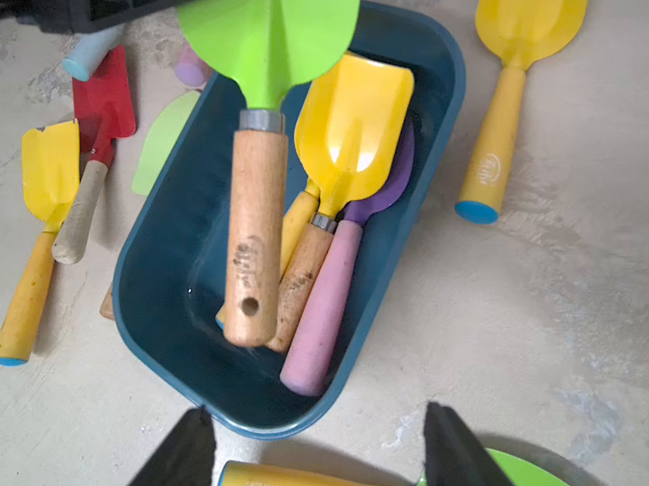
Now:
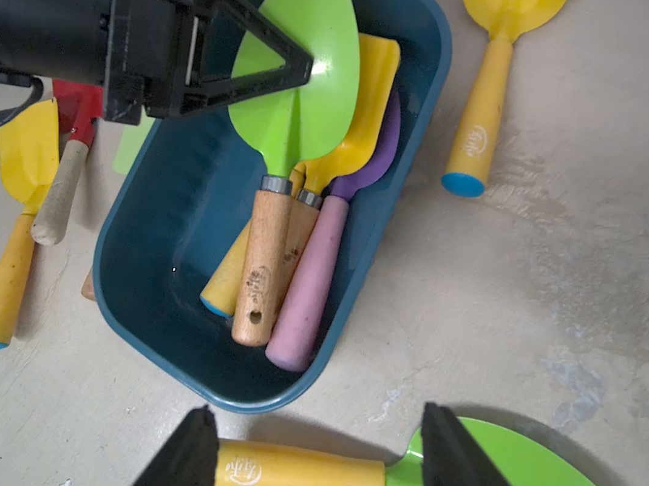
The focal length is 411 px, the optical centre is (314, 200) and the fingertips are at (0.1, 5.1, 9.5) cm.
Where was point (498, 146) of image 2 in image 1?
[512, 173]
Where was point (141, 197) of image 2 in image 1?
[158, 215]
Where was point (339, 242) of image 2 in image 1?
[352, 266]
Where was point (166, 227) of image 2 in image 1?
[182, 247]
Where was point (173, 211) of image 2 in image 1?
[189, 231]
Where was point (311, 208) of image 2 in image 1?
[325, 232]
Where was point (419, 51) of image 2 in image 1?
[433, 79]
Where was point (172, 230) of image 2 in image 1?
[188, 251]
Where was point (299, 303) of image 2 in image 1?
[313, 328]
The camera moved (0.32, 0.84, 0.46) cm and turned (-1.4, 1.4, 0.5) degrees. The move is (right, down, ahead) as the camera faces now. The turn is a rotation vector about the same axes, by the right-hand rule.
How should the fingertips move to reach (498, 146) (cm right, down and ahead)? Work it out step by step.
Same point in image 1: (512, 173)
Lens distortion: small, but non-square pixels can throw off triangulation
Estimated depth ≈ 27.2 cm
Right of the camera ≈ 12.2 cm
Down from the camera ≈ -3.3 cm
Offset = (right, down, depth) - fingertips = (12.2, -3.3, 27.2) - (0.1, 5.1, 9.5) = (12.1, -8.4, 17.7) cm
Would closing now pinch that exact spot? no
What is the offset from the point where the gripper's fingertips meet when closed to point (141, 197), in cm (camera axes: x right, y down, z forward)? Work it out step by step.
Same point in image 1: (158, 215)
Lens distortion: small, but non-square pixels can throw off triangulation
Estimated depth ≈ 27.2 cm
Right of the camera = (x - centre x) · depth / focal length = (141 - 314) · 27.2 / 411 = -11.4 cm
Down from the camera = (y - centre y) · depth / focal length = (197 - 200) · 27.2 / 411 = -0.2 cm
Offset = (right, down, depth) - fingertips = (-11.4, -0.2, 27.2) - (0.1, 5.1, 9.5) = (-11.5, -5.3, 17.7) cm
Would closing now pinch that exact spot? no
